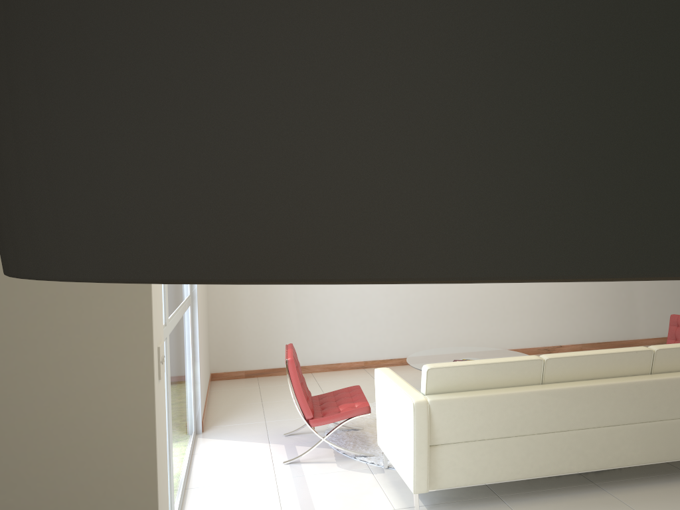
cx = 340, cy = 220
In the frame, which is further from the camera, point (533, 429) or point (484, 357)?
point (484, 357)

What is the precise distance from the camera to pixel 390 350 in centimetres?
788

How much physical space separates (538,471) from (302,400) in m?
1.78

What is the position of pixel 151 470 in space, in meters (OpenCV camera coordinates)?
(-0.57, 0.75, 1.77)

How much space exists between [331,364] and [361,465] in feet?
10.7

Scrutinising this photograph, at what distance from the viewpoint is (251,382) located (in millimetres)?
7301

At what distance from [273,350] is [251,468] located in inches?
123

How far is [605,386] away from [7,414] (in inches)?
132

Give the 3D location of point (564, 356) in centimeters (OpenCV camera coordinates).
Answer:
(143, 87, 373)

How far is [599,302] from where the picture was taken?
27.8ft

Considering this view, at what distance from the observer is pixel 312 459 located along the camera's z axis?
463 centimetres

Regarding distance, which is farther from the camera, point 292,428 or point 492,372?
point 292,428

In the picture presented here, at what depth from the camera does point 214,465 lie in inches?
180

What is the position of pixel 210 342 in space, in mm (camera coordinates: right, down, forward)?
(-1649, 1559, 7468)

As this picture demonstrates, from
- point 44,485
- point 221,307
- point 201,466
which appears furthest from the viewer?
point 221,307

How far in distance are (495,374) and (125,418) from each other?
2.52m

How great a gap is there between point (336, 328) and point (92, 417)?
6.12m

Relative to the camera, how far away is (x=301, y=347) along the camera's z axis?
7669mm

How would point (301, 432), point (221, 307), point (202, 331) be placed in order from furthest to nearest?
point (221, 307), point (202, 331), point (301, 432)

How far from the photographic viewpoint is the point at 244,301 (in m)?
7.56

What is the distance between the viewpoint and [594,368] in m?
3.79

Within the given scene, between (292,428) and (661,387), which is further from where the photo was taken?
(292,428)

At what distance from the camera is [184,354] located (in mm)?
4654
